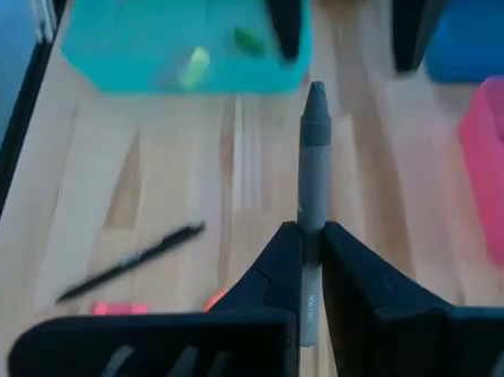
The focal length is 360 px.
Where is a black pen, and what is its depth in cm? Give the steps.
Position in the image: (190, 231)
Opposite edges: (56, 302), (203, 224)
Apparent size = √((203 - 56)² + (302 - 224)²) = 166 px
True size ≈ 14.6 cm
Depth = focal length · true size / apparent size = 360 · 14.6 / 166 = 31.7 cm
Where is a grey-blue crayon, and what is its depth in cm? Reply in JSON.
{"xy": [315, 123], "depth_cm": 9.5}
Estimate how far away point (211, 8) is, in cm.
47.3
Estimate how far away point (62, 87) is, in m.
0.418
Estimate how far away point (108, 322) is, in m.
0.035
